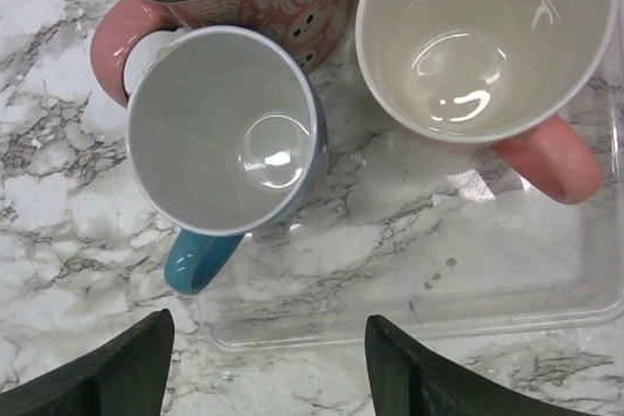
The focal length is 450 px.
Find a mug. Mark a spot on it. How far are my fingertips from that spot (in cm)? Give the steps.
Where the fingertips would meet: pixel (266, 327), depth ~ 14.9 cm
Mug: pixel (228, 125), depth ~ 24.9 cm
Ahead = object depth - fingertip depth = 24.9 - 14.9 = 10.0 cm
Right of the fingertips ~ -2.5 cm
Down from the fingertips ~ -9.8 cm
Total distance = sqrt(ahead**2 + right**2 + down**2) = sqrt(10.0**2 + (-2.5)**2 + (-9.8)**2) = 14.2 cm
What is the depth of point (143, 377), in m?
0.121
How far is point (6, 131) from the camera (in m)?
0.331
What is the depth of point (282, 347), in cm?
29.9
